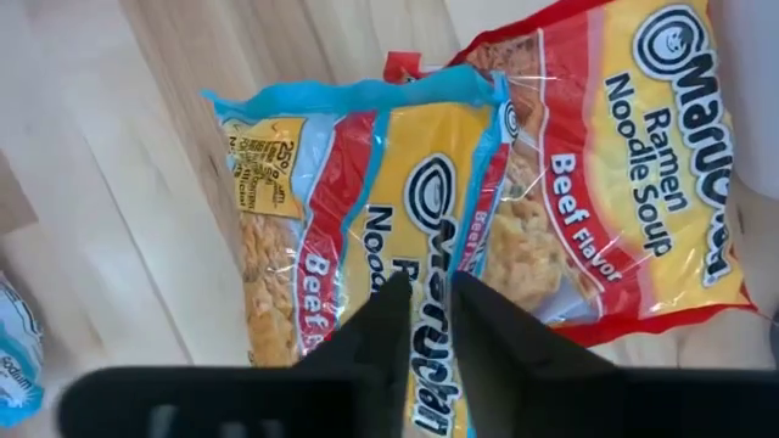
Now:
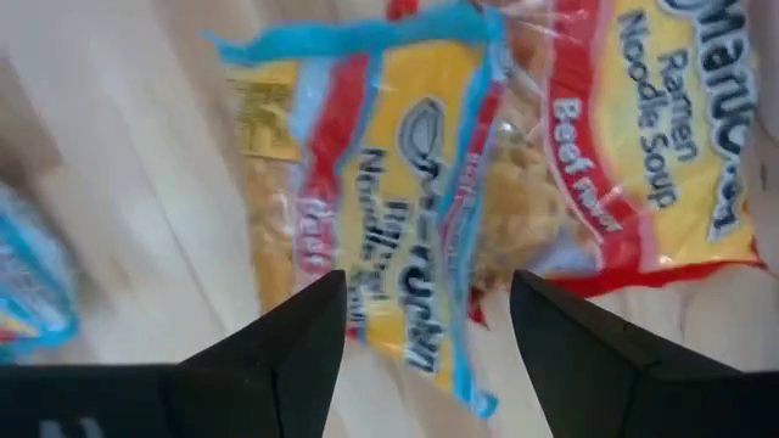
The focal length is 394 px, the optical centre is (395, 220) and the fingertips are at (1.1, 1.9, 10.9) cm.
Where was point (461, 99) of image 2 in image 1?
[471, 158]
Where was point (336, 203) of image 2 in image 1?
[341, 261]
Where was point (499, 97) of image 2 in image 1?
[507, 157]
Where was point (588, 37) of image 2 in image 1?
[579, 97]
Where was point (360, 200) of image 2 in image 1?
[369, 258]
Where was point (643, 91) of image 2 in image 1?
[632, 146]
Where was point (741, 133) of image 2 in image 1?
[724, 184]
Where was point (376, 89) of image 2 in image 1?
[383, 147]
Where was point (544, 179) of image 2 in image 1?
[545, 230]
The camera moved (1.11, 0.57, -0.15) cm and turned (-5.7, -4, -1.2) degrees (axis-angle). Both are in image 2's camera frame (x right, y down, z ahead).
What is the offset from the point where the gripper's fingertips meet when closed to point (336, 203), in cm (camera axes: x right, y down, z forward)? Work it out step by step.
Match in image 1: (341, 261)
Lens distortion: small
Corrected for the turn = (341, 261) rotated by (5.7, 4, 1.2) degrees = (369, 221)
Parallax in x = 369 - 336 = 33 px
Pixels from centre = 369 - 395 = -26 px
Depth = (focal length × move right - pixels from centre × move ahead) / parallax = (394 × 1.11 - (-26) × (-0.15)) / 33 = (437.34 - 3.9) / 33 = 433.44 / 33 = 13.1 cm
Right of the camera = (x - centre x) × depth / focal length = (336 - 395) × 13.1 / 394 = -2.0 cm
Down from the camera = (y - centre y) × depth / focal length = (203 - 220) × 13.1 / 394 = -0.6 cm
Offset = (right, down, depth) - fingertips = (-2.0, -0.6, 13.1) - (1.1, 1.9, 10.9) = (-3.1, -2.5, 2.2) cm
Between the fingers? no
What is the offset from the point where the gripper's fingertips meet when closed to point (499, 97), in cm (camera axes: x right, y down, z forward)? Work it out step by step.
Match in image 1: (507, 157)
Lens distortion: small
Corrected for the turn = (507, 157) rotated by (5.7, 4, 1.2) degrees = (542, 117)
Parallax in x = 542 - 499 = 43 px
Pixels from centre = 542 - 395 = 147 px
Depth = (focal length × move right - pixels from centre × move ahead) / parallax = (394 × 1.11 - 147 × (-0.15)) / 43 = (437.34 - (-22.05)) / 43 = 459.39 / 43 = 10.7 cm
Right of the camera = (x - centre x) × depth / focal length = (499 - 395) × 10.7 / 394 = 2.8 cm
Down from the camera = (y - centre y) × depth / focal length = (97 - 220) × 10.7 / 394 = -3.3 cm
Offset = (right, down, depth) - fingertips = (2.8, -3.3, 10.7) - (1.1, 1.9, 10.9) = (1.7, -5.2, -0.2) cm
Between the fingers? no
